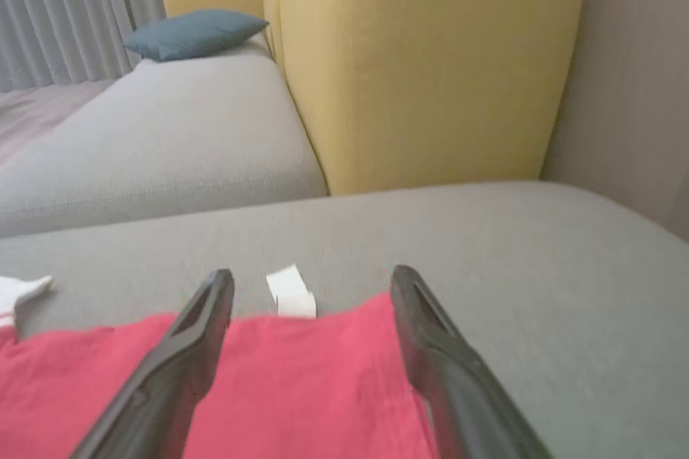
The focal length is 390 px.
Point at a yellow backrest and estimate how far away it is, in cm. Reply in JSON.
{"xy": [424, 17], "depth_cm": 43.6}
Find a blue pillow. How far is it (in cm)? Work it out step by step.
Pixel: (194, 35)
Opposite edges: (133, 51), (259, 18)
Apparent span = sqrt((259 - 133)^2 + (51 - 18)^2) = 130 px
Physical span: about 54.0 cm
Depth = focal length * physical span / apparent span = 390 * 54.0 / 130 = 162.0 cm
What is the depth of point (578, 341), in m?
0.239
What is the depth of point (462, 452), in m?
0.064
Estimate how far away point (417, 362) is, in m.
0.085
